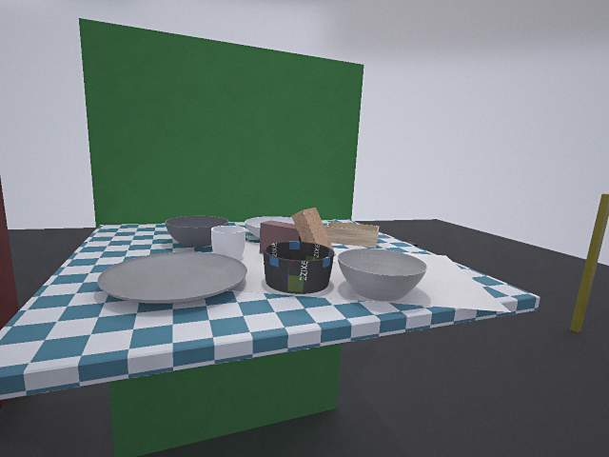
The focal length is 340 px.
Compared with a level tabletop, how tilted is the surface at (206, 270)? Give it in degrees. 0
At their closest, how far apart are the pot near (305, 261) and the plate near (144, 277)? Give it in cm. 3.1
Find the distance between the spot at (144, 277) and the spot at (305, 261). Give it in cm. 29.7
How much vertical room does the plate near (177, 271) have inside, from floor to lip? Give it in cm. 1.7
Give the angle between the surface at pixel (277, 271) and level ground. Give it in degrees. 84
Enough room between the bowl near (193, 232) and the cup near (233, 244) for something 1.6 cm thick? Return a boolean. true
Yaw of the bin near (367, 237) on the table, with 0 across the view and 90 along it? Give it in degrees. 15
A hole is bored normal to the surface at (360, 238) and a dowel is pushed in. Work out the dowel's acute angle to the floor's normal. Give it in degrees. 90
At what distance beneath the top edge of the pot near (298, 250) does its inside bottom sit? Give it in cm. 5.8
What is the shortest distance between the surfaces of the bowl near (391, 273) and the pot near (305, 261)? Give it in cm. 0.7
